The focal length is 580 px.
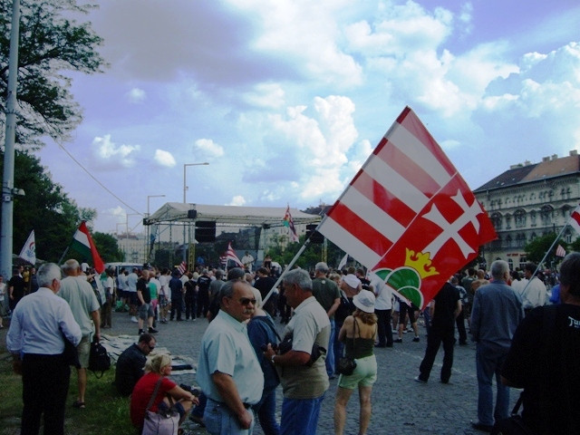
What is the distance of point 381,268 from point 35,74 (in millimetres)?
19872

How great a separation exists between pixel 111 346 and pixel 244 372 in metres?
9.70

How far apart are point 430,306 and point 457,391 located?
3.44 m

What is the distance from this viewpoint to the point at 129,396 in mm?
7875

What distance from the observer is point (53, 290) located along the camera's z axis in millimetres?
5598

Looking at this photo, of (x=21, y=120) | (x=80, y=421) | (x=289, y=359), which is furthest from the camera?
(x=21, y=120)

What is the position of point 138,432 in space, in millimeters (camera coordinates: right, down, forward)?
(-1605, 2275, 6160)

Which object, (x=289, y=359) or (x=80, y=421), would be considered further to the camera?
(x=80, y=421)

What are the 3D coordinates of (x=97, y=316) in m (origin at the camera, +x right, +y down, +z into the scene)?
(-2.47, 1.28, 7.49)

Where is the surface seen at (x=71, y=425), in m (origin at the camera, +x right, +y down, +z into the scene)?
(-2.53, 2.40, 6.73)

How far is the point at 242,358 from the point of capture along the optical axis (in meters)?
3.54

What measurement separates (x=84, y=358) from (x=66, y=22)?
17.4 meters

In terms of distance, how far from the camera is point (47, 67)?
852 inches

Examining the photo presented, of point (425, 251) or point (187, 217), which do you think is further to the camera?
point (187, 217)

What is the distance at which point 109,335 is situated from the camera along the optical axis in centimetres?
1518

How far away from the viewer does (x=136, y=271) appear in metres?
23.7

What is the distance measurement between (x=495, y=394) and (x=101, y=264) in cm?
775

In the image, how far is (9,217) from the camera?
551 inches

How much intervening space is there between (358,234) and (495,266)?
2300 mm

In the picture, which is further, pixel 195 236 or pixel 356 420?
pixel 195 236

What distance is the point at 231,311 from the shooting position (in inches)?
143

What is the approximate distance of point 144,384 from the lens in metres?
5.27

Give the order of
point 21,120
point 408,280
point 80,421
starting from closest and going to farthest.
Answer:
1. point 408,280
2. point 80,421
3. point 21,120
